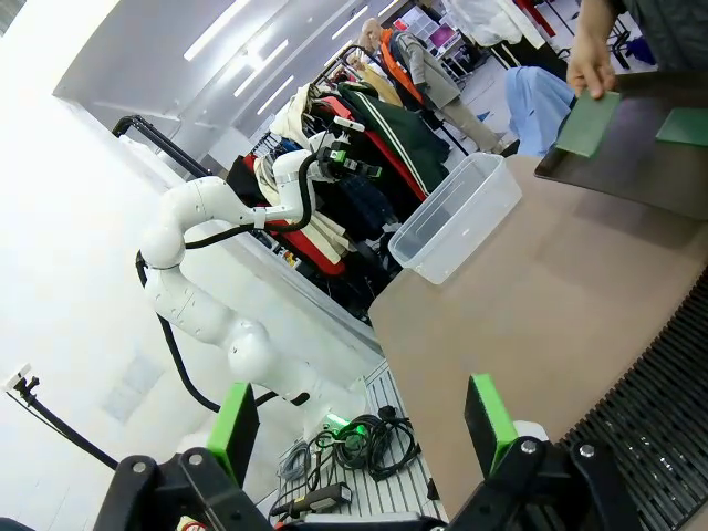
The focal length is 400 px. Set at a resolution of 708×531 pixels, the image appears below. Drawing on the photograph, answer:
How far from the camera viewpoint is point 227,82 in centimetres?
436.9

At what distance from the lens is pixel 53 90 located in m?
1.537

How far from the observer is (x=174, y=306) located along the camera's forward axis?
0.866 m

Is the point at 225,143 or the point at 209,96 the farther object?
the point at 225,143

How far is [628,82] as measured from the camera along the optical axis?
0.566 m

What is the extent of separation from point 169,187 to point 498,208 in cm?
176.9

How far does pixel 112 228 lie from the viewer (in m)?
1.824

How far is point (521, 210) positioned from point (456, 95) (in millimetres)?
2671

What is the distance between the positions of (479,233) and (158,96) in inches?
128.39

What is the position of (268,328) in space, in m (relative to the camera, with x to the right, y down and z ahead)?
(-0.456, 0.285, 2.063)

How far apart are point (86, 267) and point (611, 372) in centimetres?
231.2

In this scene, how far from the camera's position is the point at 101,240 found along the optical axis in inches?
72.19

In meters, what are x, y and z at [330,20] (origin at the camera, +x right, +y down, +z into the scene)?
(-0.419, -4.319, 5.867)

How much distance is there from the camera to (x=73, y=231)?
5.881ft

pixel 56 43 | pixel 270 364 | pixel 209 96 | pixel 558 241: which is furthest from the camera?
pixel 209 96

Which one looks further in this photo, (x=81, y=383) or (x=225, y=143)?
(x=225, y=143)

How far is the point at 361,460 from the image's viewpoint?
0.851 m

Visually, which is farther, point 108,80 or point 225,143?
point 225,143

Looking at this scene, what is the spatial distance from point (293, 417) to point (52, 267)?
1.648m

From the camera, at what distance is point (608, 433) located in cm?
33.8

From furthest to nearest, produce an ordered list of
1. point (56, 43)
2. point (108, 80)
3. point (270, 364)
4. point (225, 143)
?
1. point (225, 143)
2. point (108, 80)
3. point (56, 43)
4. point (270, 364)

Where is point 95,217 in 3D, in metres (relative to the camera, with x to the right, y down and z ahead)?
(-1.369, -0.298, 1.792)

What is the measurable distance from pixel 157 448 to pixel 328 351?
1.393 m
